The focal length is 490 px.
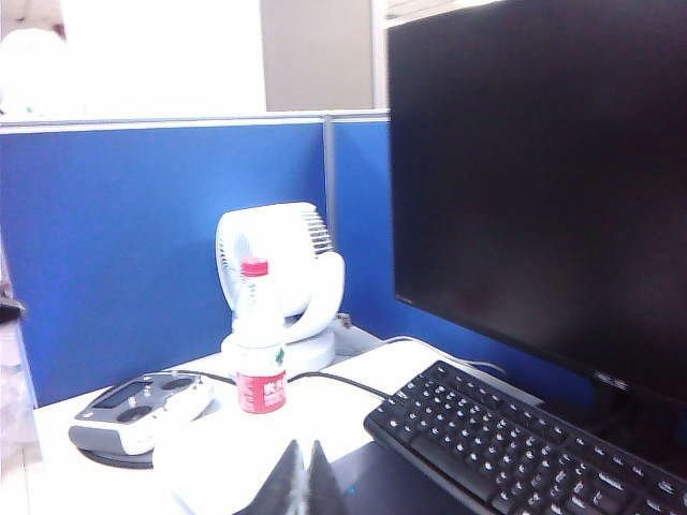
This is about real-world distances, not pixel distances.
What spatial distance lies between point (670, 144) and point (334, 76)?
2028 millimetres

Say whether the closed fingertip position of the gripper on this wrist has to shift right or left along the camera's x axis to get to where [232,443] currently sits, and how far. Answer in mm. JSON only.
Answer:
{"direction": "left", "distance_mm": 131}

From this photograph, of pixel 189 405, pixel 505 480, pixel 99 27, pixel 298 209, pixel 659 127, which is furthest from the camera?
pixel 99 27

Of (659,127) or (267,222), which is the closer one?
(659,127)

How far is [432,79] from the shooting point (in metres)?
0.550

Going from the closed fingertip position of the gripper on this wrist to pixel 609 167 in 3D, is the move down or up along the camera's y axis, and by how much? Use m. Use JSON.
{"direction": "up", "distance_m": 0.112}

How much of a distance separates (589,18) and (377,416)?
1.581 feet

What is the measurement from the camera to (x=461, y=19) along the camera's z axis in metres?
0.502

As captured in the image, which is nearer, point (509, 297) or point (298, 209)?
point (509, 297)

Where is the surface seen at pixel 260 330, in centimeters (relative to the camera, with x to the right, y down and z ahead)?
(-10.7, 9.0, 58.2)

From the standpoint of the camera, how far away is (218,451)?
0.576 metres

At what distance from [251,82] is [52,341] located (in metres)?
1.474

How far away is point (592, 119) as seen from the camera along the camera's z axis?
1.379 feet

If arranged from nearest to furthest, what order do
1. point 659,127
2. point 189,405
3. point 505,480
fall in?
point 659,127
point 505,480
point 189,405

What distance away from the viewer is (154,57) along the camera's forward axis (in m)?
1.845

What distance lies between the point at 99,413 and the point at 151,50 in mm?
1562

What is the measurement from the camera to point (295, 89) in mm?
2137

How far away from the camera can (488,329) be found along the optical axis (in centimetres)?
57.5

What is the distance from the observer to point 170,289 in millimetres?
885

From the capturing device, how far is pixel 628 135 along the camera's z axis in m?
0.400

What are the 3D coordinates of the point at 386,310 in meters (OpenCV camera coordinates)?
(0.073, 0.108, 0.958)

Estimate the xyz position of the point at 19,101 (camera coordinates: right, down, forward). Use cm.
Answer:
(-129.7, -60.8, 192.2)

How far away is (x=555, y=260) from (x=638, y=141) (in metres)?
0.132

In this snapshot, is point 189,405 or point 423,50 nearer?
point 423,50

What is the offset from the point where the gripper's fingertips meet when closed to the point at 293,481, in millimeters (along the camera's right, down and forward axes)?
(-1, 2, -10)

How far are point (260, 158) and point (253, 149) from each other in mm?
20

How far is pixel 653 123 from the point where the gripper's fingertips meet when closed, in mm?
404
